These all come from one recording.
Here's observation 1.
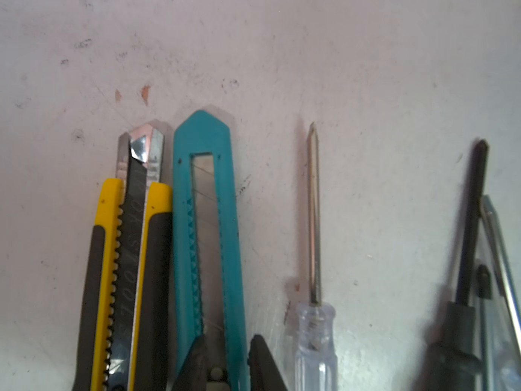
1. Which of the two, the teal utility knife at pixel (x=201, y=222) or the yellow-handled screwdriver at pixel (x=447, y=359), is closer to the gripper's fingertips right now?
teal utility knife
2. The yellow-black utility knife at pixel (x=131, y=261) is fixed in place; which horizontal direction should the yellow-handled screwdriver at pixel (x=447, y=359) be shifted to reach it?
left
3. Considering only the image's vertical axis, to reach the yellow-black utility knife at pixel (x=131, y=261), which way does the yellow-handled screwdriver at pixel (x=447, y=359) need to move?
up
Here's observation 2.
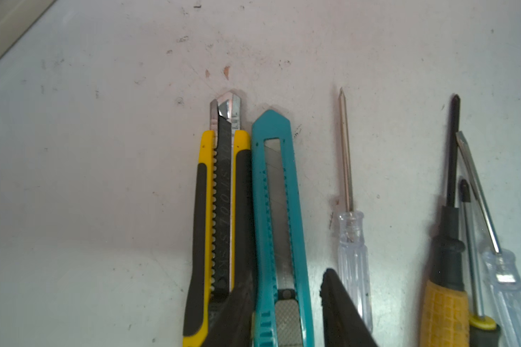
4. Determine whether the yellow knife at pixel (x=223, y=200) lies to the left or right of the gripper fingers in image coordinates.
left
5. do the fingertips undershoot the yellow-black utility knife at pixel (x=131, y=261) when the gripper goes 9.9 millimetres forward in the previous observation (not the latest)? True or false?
True.
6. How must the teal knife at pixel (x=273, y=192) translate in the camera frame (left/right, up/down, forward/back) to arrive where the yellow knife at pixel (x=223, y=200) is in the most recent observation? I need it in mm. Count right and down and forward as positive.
(-29, 3, -7)
